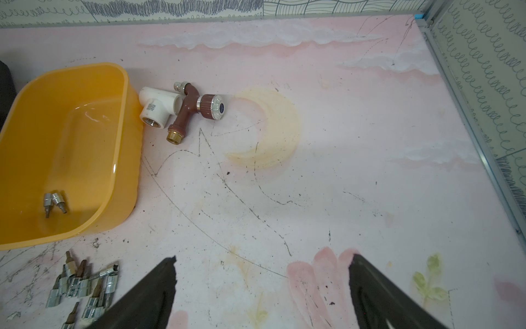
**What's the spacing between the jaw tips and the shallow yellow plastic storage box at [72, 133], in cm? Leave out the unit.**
40.6

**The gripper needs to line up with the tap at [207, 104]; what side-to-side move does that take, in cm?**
left: 8.7

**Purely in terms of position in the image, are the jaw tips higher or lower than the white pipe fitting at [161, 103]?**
Lower.

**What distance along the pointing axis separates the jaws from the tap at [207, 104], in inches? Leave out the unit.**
9.2

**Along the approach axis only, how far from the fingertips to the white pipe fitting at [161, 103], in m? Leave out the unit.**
0.242

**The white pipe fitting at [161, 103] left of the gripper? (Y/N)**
Y.

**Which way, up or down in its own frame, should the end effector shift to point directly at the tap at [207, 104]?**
up

